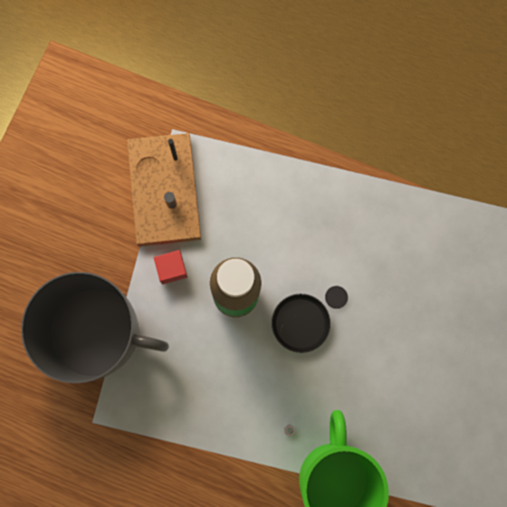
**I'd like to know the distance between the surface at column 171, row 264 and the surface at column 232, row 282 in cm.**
12.1

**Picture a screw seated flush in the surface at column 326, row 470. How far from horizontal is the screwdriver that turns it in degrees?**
90

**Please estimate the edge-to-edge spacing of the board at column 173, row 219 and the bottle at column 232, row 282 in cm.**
4.3

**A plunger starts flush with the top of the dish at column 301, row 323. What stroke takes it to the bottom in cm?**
0.7

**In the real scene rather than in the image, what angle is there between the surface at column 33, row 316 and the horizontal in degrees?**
87

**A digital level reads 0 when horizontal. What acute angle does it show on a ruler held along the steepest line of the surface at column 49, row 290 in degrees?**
88

